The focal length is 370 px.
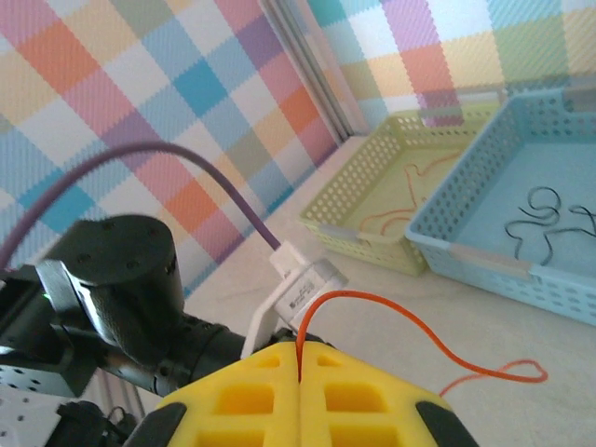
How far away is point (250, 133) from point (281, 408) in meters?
0.813

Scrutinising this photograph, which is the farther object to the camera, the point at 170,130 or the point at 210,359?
the point at 170,130

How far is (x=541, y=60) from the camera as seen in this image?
507mm

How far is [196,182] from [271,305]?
619 millimetres

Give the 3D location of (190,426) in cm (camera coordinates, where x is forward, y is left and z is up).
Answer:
(5.7, 1.6, -3.2)

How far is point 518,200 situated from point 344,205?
26.6cm

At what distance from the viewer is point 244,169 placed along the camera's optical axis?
84.3cm

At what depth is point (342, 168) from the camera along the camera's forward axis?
634 mm

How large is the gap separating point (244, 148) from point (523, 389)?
2.225 feet

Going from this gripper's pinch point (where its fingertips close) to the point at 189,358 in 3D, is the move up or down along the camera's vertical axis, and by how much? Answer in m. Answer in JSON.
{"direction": "down", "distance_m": 0.049}

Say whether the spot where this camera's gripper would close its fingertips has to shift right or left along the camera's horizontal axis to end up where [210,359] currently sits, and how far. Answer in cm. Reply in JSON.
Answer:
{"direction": "left", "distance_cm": 5.4}

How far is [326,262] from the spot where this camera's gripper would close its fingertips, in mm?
132

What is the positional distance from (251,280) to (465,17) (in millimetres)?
549

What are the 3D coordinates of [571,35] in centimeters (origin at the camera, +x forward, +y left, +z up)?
(46.4, -35.4, 24.1)

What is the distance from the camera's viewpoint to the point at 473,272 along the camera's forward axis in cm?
39.7

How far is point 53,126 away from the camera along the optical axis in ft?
2.069

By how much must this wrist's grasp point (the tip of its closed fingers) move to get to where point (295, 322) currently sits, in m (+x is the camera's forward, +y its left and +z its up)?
(0.123, 0.000, -0.023)

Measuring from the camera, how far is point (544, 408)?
0.313 m

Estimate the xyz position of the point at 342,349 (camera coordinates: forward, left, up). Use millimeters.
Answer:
(467, -62, -160)

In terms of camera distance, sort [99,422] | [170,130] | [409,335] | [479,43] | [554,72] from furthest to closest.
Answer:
[170,130]
[479,43]
[554,72]
[99,422]
[409,335]

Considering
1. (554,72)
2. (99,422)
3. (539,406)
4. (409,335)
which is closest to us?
(539,406)

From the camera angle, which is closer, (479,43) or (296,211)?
(479,43)

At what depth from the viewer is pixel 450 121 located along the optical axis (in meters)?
0.607

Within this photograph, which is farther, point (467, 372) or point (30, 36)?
point (30, 36)

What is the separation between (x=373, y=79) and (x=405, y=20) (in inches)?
6.23

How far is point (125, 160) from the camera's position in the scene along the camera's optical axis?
0.702 m

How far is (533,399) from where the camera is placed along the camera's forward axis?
0.322 m
